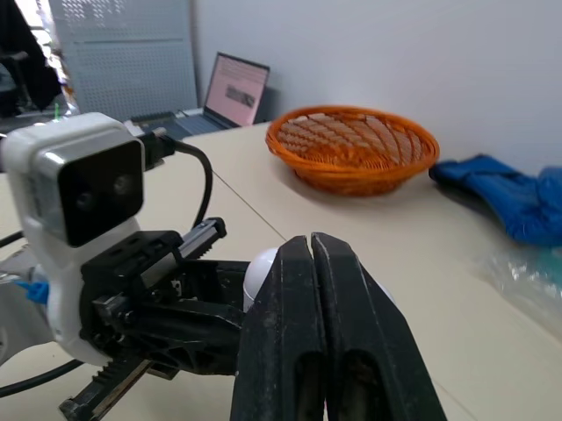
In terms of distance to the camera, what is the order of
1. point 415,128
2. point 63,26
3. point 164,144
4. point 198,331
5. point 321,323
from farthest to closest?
point 63,26
point 415,128
point 164,144
point 198,331
point 321,323

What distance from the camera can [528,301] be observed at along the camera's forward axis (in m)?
0.359

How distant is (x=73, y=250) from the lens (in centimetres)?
14.0

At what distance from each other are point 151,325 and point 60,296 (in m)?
0.049

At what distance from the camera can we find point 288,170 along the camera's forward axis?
0.593 metres

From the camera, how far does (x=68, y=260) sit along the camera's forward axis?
0.460 feet

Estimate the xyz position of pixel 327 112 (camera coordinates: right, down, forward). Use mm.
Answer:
(86, -194, 661)

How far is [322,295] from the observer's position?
7.2cm

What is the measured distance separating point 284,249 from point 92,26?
1444 millimetres

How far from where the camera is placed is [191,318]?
120 millimetres

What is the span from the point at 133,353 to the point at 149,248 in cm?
4.3

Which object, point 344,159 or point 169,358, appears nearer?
point 169,358

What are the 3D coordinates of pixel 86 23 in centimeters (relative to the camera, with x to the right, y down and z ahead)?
(-68.0, -65.7, 117.0)

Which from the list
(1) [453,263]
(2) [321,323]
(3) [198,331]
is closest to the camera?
(2) [321,323]

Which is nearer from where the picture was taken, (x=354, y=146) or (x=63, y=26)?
(x=354, y=146)

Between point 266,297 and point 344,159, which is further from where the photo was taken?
point 344,159

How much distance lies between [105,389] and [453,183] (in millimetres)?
526

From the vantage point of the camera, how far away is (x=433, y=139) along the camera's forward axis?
1.799ft

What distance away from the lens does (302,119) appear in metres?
0.649

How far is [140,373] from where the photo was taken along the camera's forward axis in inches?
5.42

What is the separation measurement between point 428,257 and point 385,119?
31.1cm

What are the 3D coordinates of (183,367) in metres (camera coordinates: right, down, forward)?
(-0.036, 0.055, 0.122)

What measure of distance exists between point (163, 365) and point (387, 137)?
1.935 feet
